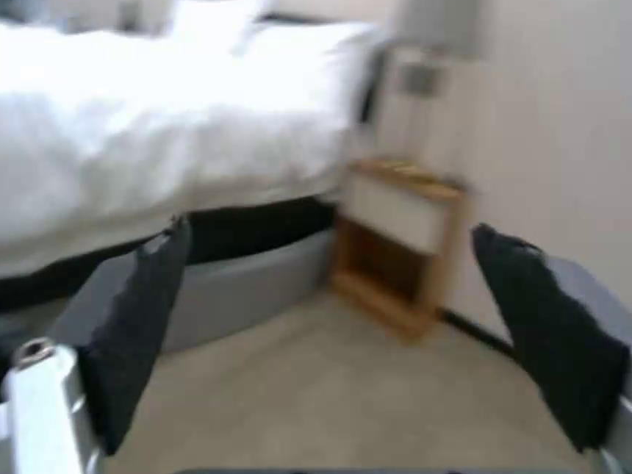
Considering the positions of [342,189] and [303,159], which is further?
[342,189]

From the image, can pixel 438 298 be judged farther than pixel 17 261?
Yes

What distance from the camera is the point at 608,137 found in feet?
3.972

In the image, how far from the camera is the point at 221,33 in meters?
1.813

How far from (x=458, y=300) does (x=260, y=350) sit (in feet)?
2.907

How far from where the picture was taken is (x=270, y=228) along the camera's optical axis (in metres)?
1.205

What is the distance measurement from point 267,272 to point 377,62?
3.036ft

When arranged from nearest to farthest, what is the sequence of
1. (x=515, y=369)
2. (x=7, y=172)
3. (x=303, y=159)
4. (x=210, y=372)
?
(x=7, y=172) → (x=210, y=372) → (x=303, y=159) → (x=515, y=369)

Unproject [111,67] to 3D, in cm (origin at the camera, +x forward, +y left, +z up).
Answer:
(75.9, 44.7, 27.7)

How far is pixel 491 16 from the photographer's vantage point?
138.3 cm

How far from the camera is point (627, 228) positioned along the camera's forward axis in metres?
1.200

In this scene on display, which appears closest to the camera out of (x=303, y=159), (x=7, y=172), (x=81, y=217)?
(x=7, y=172)

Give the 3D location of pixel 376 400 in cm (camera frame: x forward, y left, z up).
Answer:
(105.5, -17.7, -36.3)

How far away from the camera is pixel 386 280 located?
61.84 inches

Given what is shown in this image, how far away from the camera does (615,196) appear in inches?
47.75

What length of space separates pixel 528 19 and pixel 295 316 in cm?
117.2

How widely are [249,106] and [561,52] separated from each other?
3.583 ft

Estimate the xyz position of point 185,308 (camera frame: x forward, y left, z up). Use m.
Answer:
(0.993, 0.368, -0.151)

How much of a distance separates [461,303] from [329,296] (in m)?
0.558

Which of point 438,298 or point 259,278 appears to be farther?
point 438,298

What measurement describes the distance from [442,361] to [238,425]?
789 mm

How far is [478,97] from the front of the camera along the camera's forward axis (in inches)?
56.47

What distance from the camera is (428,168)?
157.6 cm
